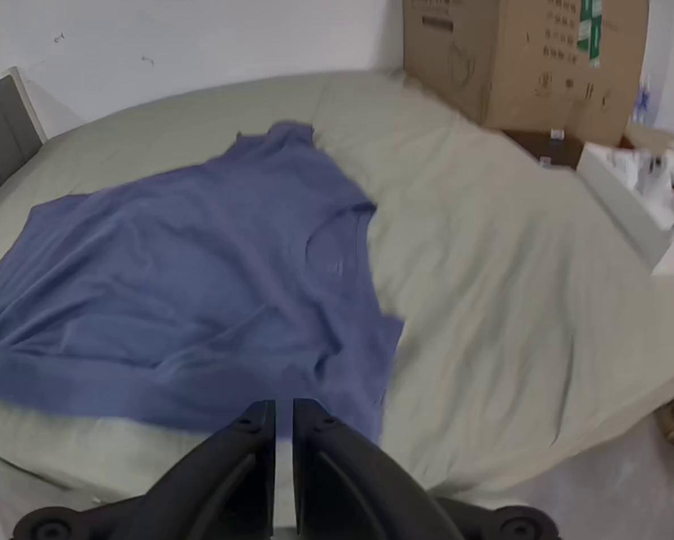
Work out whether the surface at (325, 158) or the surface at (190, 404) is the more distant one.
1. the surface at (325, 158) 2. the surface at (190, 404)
1.
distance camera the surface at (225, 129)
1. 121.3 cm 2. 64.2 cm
2.
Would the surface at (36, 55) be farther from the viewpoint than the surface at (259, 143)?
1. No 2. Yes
2.
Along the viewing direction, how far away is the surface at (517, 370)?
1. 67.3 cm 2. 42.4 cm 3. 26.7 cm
3.
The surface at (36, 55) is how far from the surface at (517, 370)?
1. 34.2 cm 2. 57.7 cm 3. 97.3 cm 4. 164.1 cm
4.
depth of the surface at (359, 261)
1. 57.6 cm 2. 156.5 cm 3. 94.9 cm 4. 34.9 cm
4.
